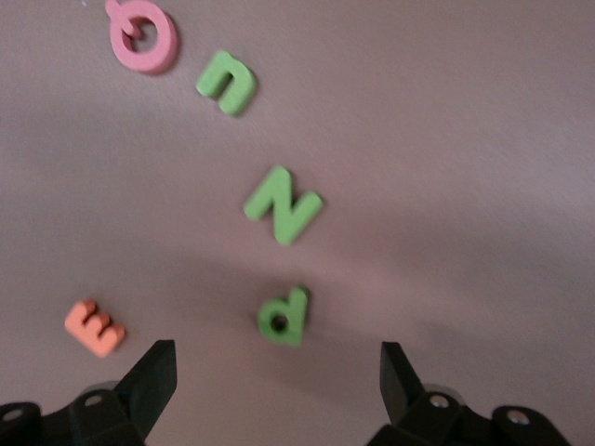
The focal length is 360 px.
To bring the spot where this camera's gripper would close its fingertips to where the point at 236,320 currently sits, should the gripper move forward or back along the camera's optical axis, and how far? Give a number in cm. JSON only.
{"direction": "forward", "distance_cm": 4.3}

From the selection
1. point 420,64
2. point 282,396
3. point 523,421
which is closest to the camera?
point 523,421

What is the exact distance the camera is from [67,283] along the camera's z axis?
0.709 feet

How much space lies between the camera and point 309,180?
0.617 ft

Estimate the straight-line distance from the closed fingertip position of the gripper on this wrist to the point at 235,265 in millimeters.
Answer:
61

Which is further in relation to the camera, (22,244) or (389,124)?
(22,244)

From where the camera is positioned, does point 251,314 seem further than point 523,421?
Yes

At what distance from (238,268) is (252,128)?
0.251 ft

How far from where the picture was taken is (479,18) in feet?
0.541

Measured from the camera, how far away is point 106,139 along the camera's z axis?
19.6 cm

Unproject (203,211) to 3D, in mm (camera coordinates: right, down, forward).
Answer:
(-53, -9, 198)

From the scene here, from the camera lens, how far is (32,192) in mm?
208

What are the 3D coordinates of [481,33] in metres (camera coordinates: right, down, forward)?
(0.084, -0.090, 0.166)

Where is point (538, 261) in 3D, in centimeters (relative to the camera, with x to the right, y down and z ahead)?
(12.1, 1.8, 18.2)

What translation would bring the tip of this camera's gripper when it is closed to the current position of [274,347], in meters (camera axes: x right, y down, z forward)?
(-0.005, 0.007, 0.044)

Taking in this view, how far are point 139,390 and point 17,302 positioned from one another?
0.161 meters

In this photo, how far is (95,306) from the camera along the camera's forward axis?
21.6cm

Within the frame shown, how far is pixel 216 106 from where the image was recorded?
18.6 cm

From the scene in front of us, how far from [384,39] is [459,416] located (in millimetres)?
160

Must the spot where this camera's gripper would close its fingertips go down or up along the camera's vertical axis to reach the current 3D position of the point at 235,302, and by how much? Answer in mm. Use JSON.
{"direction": "up", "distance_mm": 19}

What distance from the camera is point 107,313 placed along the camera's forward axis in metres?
0.217

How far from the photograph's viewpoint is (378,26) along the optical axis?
170 mm

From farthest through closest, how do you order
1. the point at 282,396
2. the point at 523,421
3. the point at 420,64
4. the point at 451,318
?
the point at 282,396 → the point at 451,318 → the point at 420,64 → the point at 523,421

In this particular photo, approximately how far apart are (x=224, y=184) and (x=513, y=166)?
146mm

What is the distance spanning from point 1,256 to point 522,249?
29.8 cm

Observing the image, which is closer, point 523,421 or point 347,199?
point 523,421

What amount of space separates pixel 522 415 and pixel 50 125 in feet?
0.814
